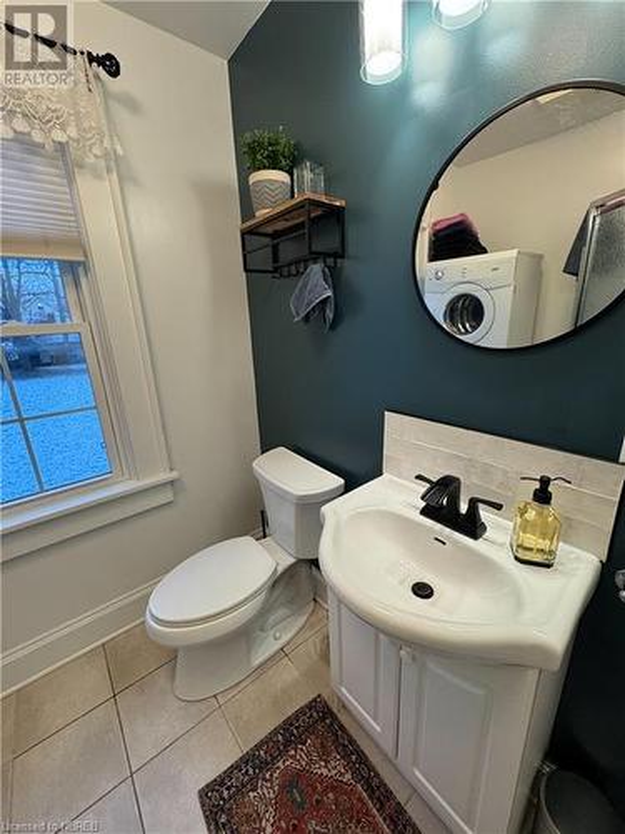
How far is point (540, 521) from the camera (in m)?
0.748
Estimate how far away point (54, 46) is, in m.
1.126
